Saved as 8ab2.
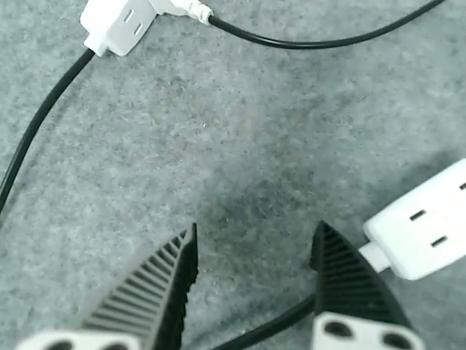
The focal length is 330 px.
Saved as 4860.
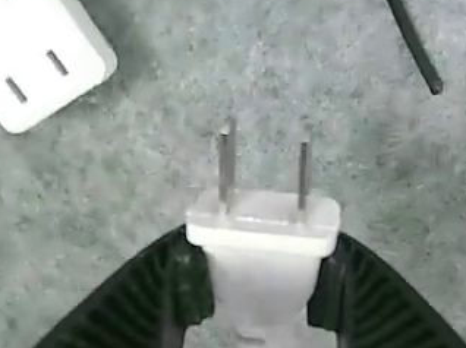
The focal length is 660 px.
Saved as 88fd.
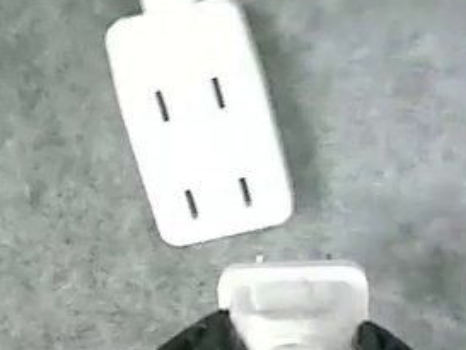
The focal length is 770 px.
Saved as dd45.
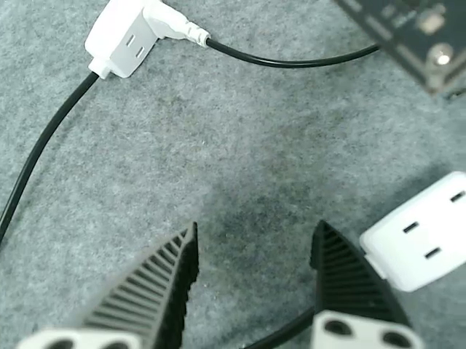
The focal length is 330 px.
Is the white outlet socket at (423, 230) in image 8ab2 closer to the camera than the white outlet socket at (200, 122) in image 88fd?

Yes

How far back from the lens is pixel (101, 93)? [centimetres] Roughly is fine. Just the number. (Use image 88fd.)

19

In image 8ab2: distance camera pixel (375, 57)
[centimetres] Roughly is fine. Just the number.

16

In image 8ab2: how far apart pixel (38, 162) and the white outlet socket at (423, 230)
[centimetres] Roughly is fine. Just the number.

19

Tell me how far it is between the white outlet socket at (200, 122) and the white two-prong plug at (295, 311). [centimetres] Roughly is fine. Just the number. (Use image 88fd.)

6

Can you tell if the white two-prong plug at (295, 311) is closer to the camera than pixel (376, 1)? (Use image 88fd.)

Yes

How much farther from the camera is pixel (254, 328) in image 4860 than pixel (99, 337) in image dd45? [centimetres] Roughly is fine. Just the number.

6

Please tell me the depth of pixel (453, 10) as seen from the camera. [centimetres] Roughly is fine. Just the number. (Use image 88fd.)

18

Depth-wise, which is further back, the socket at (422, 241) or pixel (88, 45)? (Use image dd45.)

pixel (88, 45)

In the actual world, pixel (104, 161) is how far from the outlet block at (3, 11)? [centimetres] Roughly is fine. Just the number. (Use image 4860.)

5

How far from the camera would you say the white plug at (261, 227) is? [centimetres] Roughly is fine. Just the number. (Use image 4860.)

12

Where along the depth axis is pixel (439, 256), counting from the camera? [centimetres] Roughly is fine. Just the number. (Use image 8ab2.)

13

